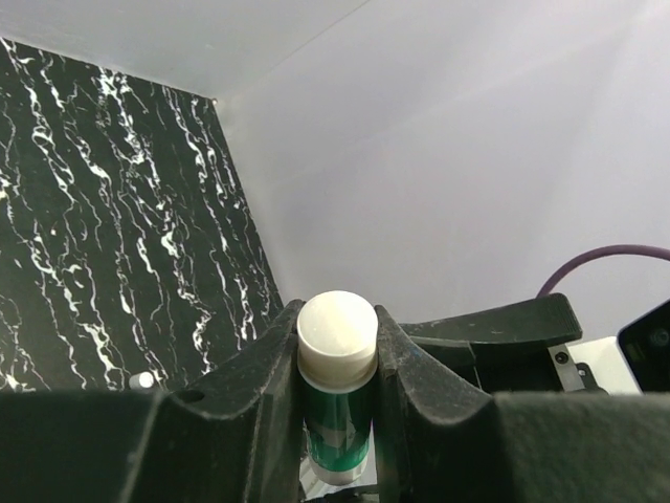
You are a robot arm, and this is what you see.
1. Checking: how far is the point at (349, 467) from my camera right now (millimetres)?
128
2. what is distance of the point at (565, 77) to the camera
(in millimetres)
664
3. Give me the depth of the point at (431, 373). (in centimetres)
9
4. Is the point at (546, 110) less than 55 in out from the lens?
Yes.
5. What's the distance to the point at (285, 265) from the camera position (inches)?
36
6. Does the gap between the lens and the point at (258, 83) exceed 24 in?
Yes.
